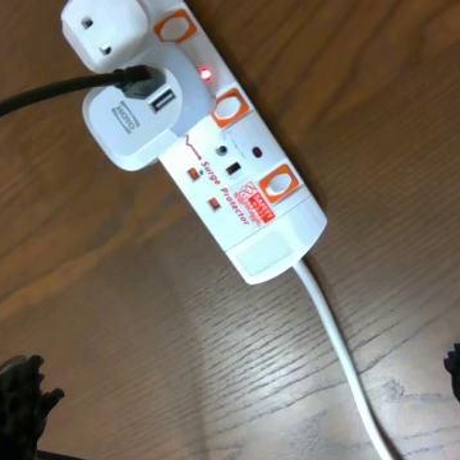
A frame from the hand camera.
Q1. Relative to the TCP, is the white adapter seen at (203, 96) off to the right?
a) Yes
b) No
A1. b

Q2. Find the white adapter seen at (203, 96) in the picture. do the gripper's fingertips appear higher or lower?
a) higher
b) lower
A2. b

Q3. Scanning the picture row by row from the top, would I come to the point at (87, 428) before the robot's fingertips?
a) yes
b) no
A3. b

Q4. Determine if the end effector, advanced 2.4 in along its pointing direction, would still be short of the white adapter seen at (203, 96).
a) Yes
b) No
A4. a

